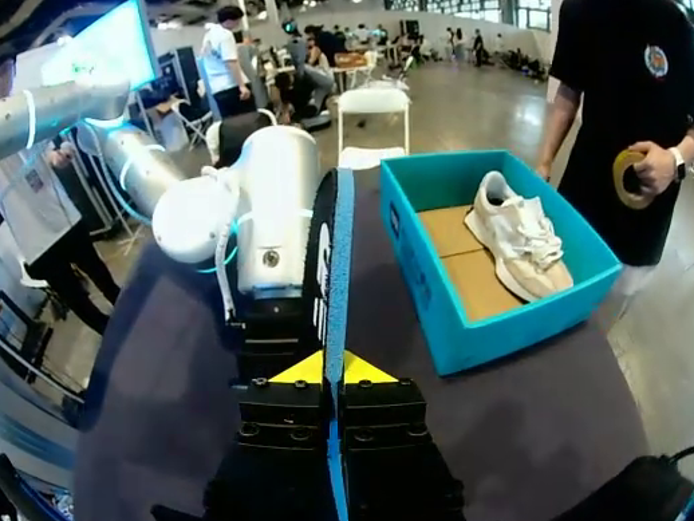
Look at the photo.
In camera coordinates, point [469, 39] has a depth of 4923 millimetres.
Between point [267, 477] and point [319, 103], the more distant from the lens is point [319, 103].
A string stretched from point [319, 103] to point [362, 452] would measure 3606 millimetres.
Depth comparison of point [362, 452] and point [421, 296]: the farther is point [421, 296].
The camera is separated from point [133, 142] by 343 millimetres.
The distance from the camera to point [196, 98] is 3493 millimetres.
